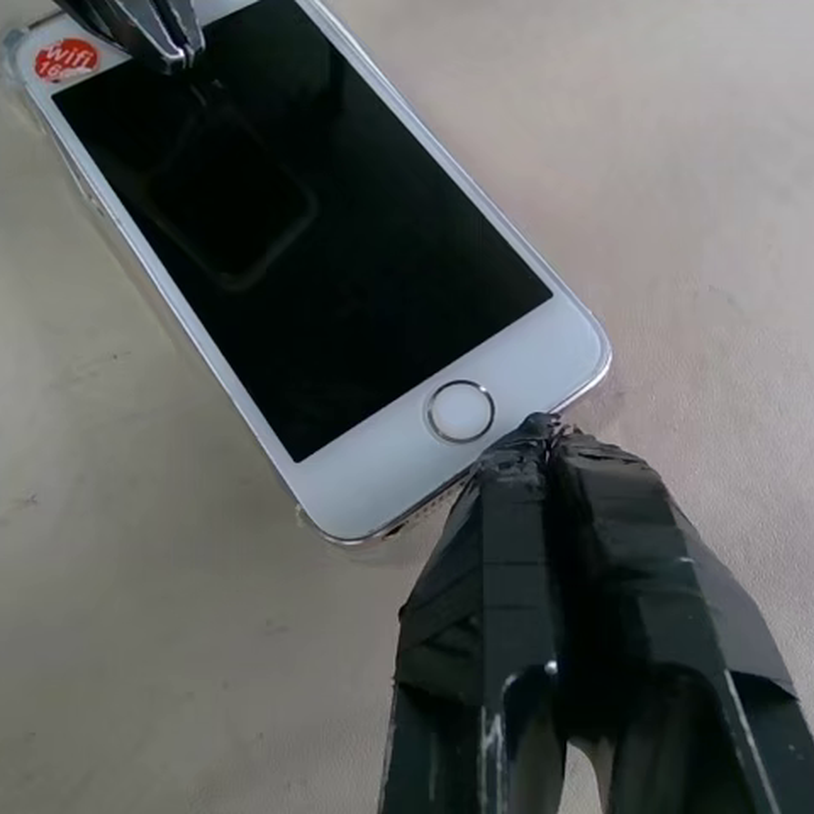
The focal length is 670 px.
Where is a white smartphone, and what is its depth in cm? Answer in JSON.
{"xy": [368, 309], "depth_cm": 11.3}
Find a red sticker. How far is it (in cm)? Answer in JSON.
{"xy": [70, 58], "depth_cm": 12.7}
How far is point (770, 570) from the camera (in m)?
0.115
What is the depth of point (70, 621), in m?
0.106
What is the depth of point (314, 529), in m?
0.112
